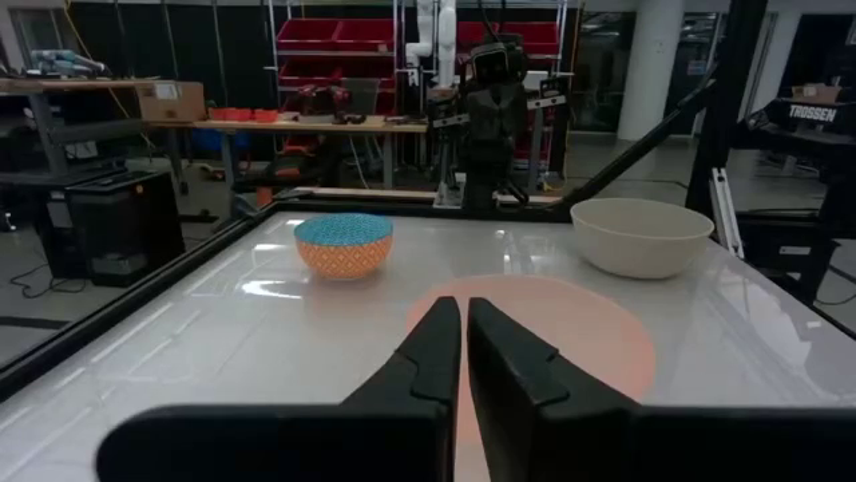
To bring the tool in line with the salmon-orange bowl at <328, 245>, nudge it left.
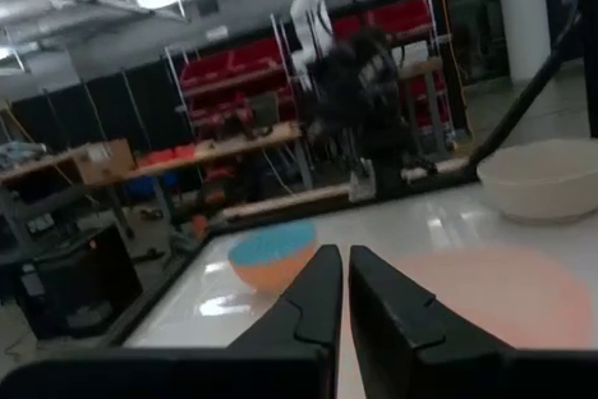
To bring the tool in line with the salmon-orange bowl at <260, 266>, nudge it left.
